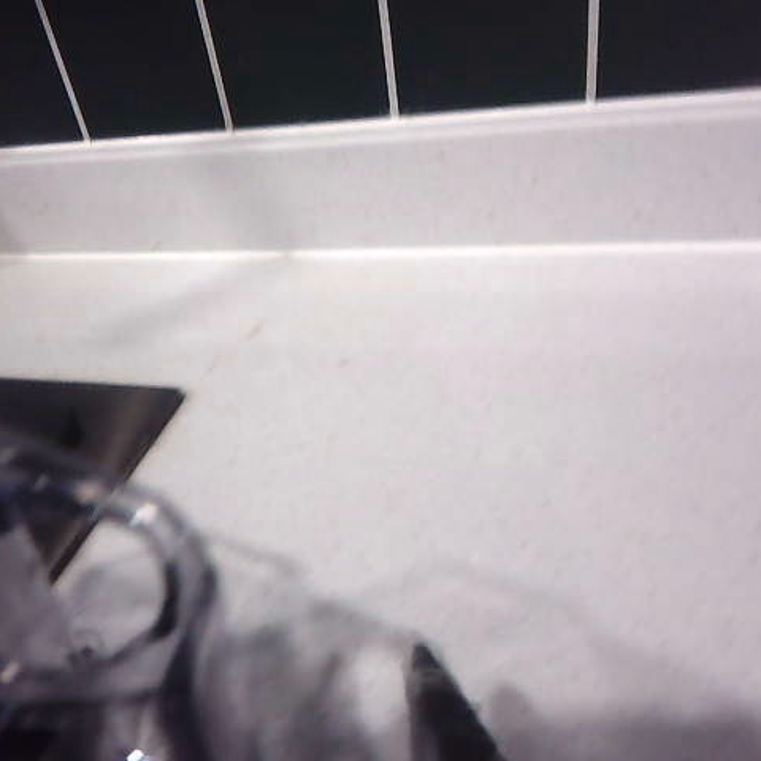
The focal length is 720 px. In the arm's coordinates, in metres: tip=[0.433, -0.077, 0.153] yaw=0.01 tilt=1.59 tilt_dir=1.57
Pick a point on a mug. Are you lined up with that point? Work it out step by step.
Mug: pixel (45, 588)
Where the gripper would land if it went straight down: below the picture
Error right in the picture ≈ -0.076 m
Error up in the picture ≈ 0.076 m
Picture right, in the arm's axes = (cos(yaw), sin(yaw)) = (cos(0.01), sin(0.01)) = (1.000, 0.010)
Picture up, in the arm's axes = (-sin(yaw), cos(yaw)) = (-0.010, 1.000)
Move = error right × picture right + error up × picture up = -0.076 × (1.000, 0.010) + 0.076 × (-0.010, 1.000) = (-0.077, 0.075) m
Target = tip + move = (0.433, -0.077) + (-0.077, 0.075) = (0.356, -0.002) m
Distance to move = √((-0.077)² + 0.075²) = 0.107 m
Lined up (within 0.02 m)? 0.107 ≥ 0.02, so no
